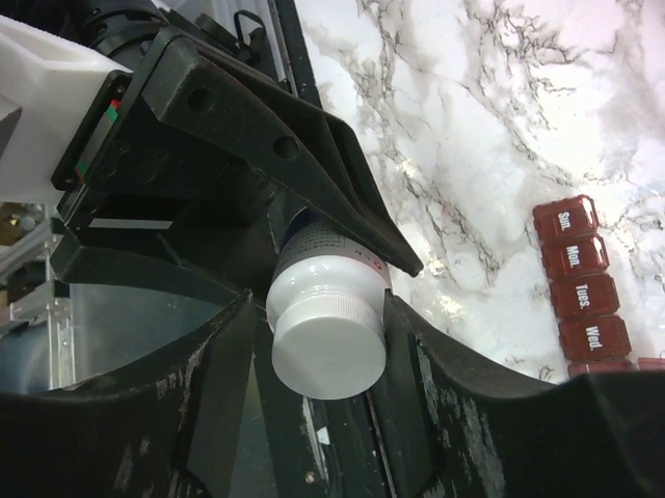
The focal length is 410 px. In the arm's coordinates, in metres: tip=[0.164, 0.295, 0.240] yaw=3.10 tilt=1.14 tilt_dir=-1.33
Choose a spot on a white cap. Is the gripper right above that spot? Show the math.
White cap: at (327, 353)
Where the gripper would land: (470, 316)
Offset right in the picture ≈ 0.009 m, after correcting for the viewing angle (in raw pixels, the point is left of the landing spot)
Offset up in the picture ≈ -0.017 m
Picture right, in the arm's axes = (cos(yaw), sin(yaw)) = (cos(3.10), sin(3.10)) = (-0.999, 0.042)
Picture up, in the arm's axes = (-sin(yaw), cos(yaw)) = (-0.042, -0.999)
Move = offset right × picture right + offset up × picture up = 0.009 × (-0.999, 0.042) + (-0.017) × (-0.042, -0.999) = (-0.008, 0.017) m
Target = tip + move = (0.164, 0.295) + (-0.008, 0.017) = (0.156, 0.312) m
Distance to move = √((-0.008)² + 0.017²) = 0.019 m
Lined up (within 0.02 m)? 0.019 < 0.02, so yes
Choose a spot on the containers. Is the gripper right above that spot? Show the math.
Containers: at (582, 291)
Where the gripper would land: (470, 316)
Offset right in the picture ≈ 0.083 m
Offset up in the picture ≈ 0.015 m
Picture right, in the arm's axes = (cos(yaw), sin(yaw)) = (cos(3.10), sin(3.10)) = (-0.999, 0.042)
Picture up, in the arm's axes = (-sin(yaw), cos(yaw)) = (-0.042, -0.999)
Move = offset right × picture right + offset up × picture up = 0.083 × (-0.999, 0.042) + 0.015 × (-0.042, -0.999) = (-0.084, -0.011) m
Target = tip + move = (0.164, 0.295) + (-0.084, -0.011) = (0.080, 0.284) m
Distance to move = √((-0.084)² + (-0.011)²) = 0.085 m
Lined up (within 0.02 m)? 0.085 ≥ 0.02, so no
